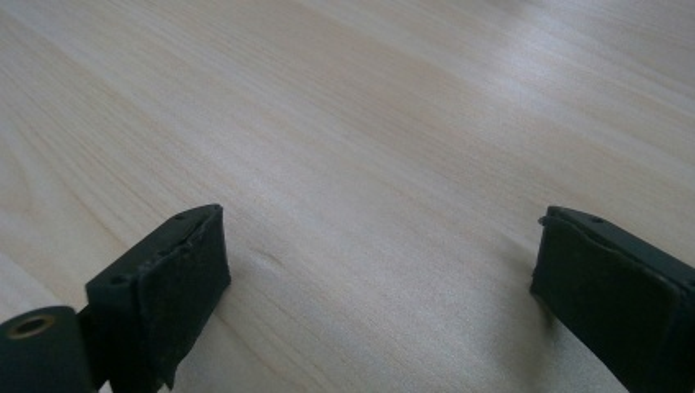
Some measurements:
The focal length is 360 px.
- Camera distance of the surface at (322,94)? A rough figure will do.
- 13 centimeters
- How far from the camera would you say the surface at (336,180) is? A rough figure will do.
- 12 centimeters
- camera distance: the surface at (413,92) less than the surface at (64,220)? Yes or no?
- no
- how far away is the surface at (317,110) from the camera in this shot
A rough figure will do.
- 13 centimeters
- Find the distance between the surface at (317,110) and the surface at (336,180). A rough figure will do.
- 3 centimeters
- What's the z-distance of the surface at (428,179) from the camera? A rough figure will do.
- 12 centimeters
